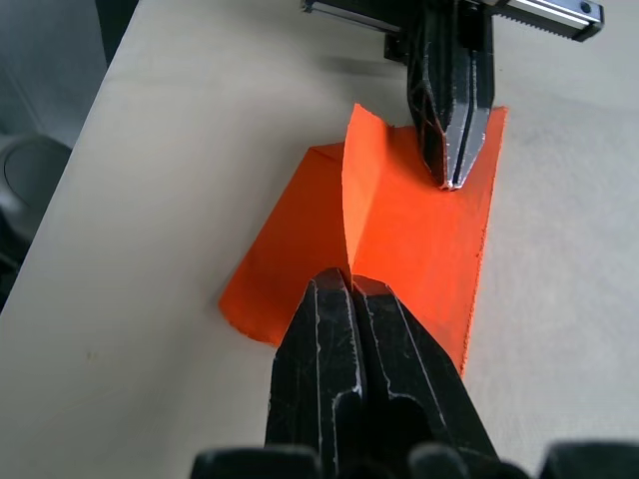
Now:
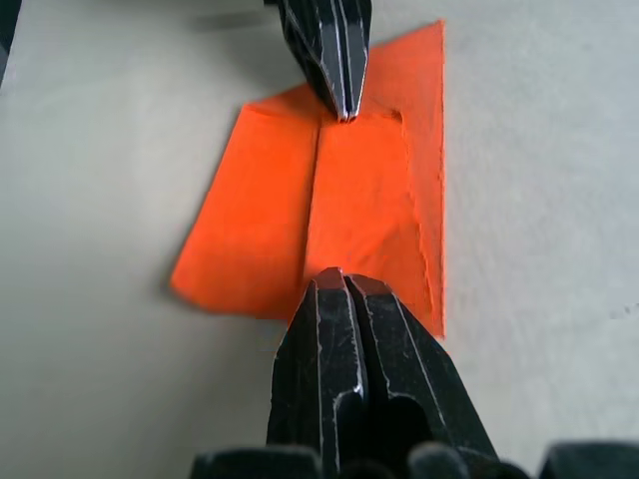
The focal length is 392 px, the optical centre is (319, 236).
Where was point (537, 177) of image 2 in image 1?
[574, 284]
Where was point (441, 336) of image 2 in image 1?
hidden
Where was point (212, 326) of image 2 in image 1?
[247, 349]
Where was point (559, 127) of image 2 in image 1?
[604, 241]
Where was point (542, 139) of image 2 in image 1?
[585, 249]
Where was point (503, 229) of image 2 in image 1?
[532, 326]
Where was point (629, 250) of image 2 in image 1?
out of view
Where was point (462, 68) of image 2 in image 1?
[524, 161]
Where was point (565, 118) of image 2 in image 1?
[611, 234]
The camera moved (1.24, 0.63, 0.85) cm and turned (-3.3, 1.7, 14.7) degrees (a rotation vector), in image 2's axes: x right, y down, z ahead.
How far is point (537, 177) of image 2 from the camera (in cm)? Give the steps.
Same point in image 1: (574, 284)
Lens distortion: small
Without the rotation = (574, 284) rotated by (3.3, -1.7, -14.7) degrees = (559, 197)
Parallax in x = 559 − 537 = 22 px
Pixels from centre = 559 − 319 = 240 px
Depth = (focal length × move right − pixels from centre × move ahead) ÷ parallax = (392 × 1.24 − 240 × 0.85) ÷ 22 = (486.08 − 204) ÷ 22 = 282.08 ÷ 22 = 12.8 cm
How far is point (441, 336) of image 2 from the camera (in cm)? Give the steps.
Same point in image 1: hidden, so can't triangulate
Estimated depth ≈ 10.2 cm
